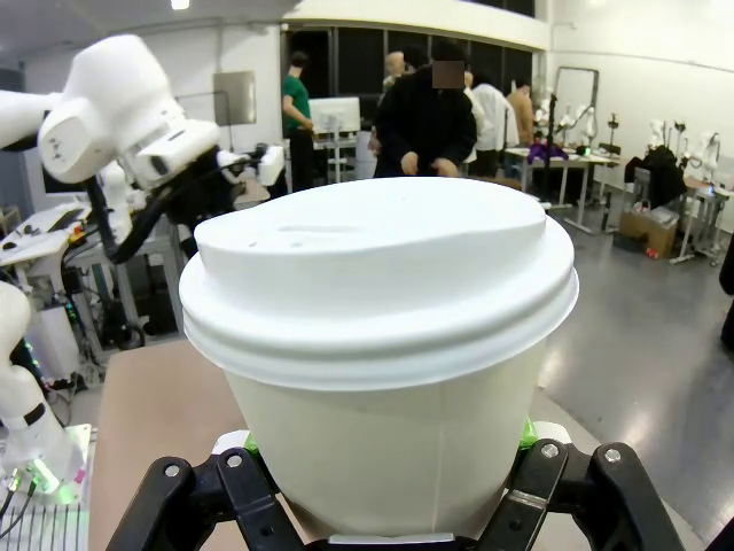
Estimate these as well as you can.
The point at (101, 131) has a depth from the camera of 0.4 metres.
Looking at the point at (296, 43) and the point at (592, 215), the one further back is the point at (296, 43).
The real-world distance between the point at (301, 147) and the point at (592, 215) is approximately 3.7 metres.
Out of the point at (317, 17) and the point at (26, 382), closest to the camera is the point at (26, 382).
The estimated depth of the point at (301, 147) from the camera is 4.2 metres.
The z-distance from the camera to the point at (608, 233) is 4.2 metres.
